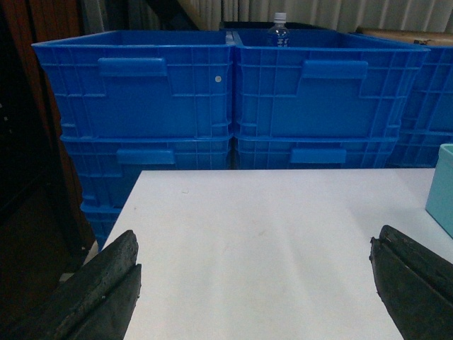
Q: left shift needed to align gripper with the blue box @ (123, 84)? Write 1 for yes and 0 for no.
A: 1
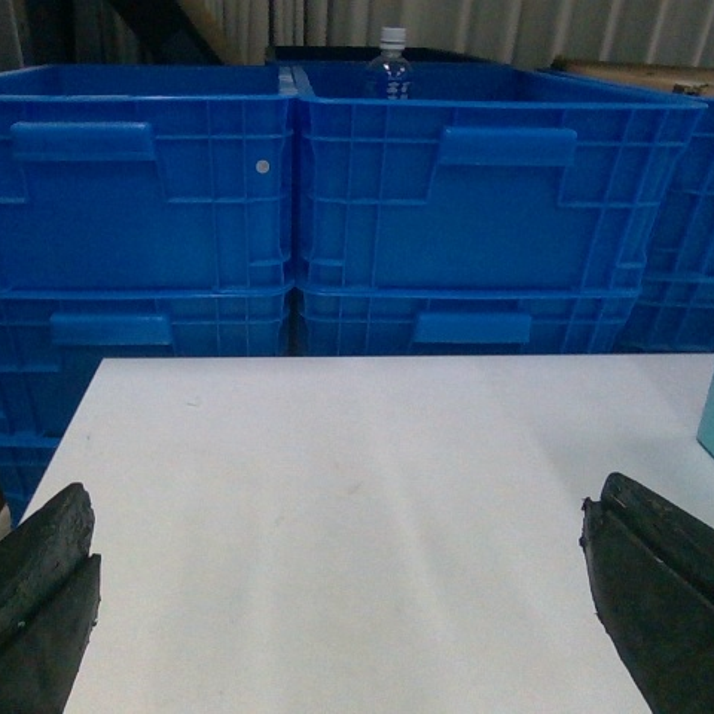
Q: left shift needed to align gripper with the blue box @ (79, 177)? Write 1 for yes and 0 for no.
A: 1
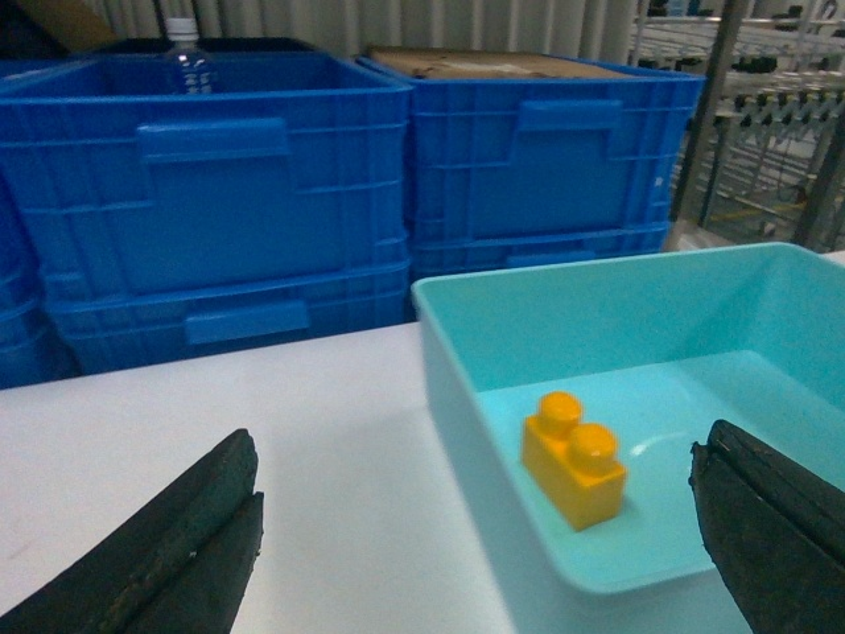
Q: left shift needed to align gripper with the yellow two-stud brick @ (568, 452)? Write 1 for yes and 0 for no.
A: 0
